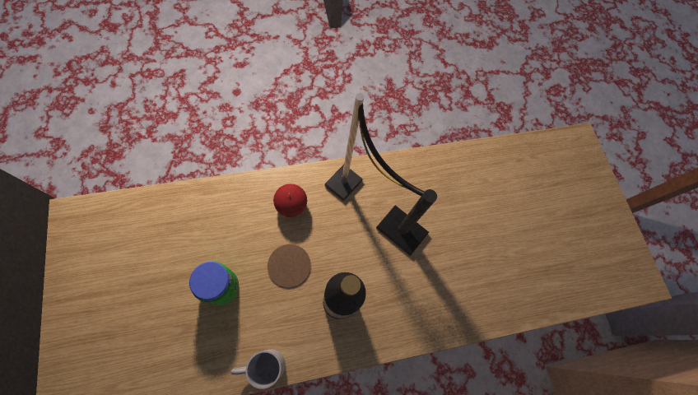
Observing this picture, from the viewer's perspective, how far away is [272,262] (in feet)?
2.901

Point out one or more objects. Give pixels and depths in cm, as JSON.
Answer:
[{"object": "bottle", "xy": [343, 298], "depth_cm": 64.4}, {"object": "jar", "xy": [213, 283], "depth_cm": 76.1}, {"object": "mug", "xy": [262, 369], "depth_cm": 80.5}, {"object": "coaster", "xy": [289, 266], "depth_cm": 88.5}]

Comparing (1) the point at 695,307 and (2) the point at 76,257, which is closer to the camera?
(2) the point at 76,257

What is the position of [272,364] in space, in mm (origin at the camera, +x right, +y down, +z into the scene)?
(-165, 358, 809)

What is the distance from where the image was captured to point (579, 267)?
0.948m

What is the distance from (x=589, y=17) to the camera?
2132 millimetres

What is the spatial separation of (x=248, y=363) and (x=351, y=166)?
0.520 m

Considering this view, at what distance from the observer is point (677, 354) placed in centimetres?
121.4

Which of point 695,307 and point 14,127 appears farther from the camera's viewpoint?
point 14,127

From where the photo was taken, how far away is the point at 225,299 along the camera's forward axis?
0.803 metres

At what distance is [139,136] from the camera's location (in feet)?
5.415

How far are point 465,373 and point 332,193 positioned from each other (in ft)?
3.116

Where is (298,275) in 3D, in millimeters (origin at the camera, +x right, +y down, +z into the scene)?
(-118, 181, 879)

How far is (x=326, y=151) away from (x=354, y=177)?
0.762m

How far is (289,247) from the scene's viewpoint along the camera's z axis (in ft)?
2.954

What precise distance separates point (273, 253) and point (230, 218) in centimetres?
13.7

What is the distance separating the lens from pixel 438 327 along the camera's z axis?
0.869m

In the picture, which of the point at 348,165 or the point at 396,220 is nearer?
the point at 348,165
